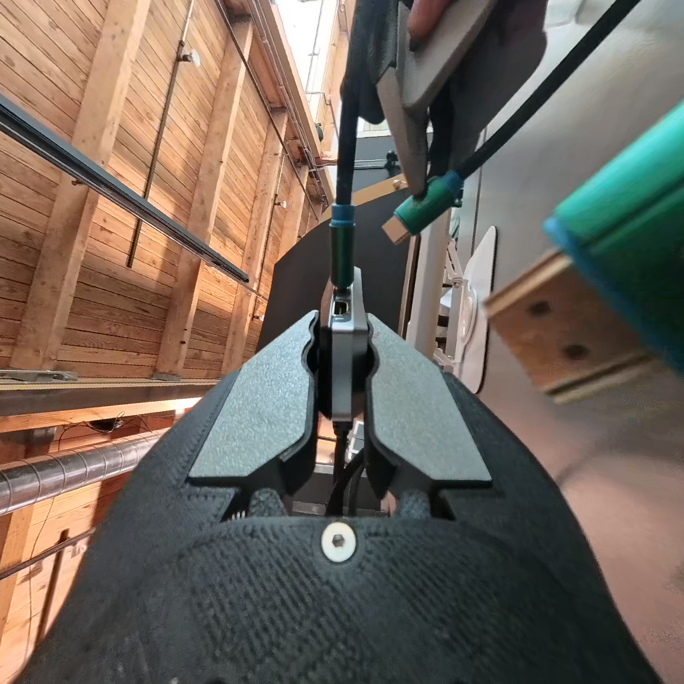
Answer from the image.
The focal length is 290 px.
Checking: how far is the surface at 98,516 from my camera right now in meters? Just the number.
2.77
I want to know how far the surface at 85,335 is from the surface at 98,516. I need it in meters. Just the number.
1.78
The surface at 306,100 or the surface at 85,335, farther from camera?
surface at 306,100
What distance separates the surface at 300,111 from the camera in meters? Just the number.
4.89
Let me check the distance from the surface at 306,100 to the surface at 104,317. I need it in meters. Just the number.
4.66
Check which of the surface at 431,460 and the surface at 263,158 is farther from the camera.
surface at 263,158
Work out how far the surface at 300,111 is from the surface at 263,158. I need it in meters. Just the number.
1.05
